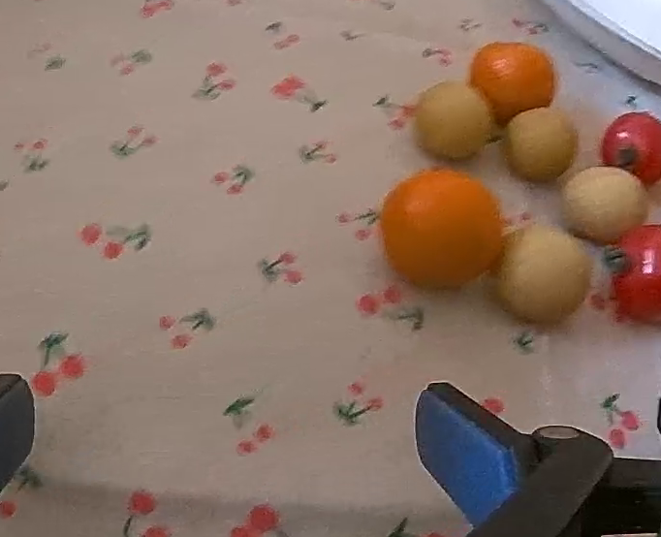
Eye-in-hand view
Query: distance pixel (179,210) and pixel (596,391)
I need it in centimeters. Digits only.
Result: 13.8
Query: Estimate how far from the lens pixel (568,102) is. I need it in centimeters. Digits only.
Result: 29.1
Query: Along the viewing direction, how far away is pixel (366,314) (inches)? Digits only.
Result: 8.2
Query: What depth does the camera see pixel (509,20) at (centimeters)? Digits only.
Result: 32.0
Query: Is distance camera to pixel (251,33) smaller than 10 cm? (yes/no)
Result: No.
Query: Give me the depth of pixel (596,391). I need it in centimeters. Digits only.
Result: 21.0
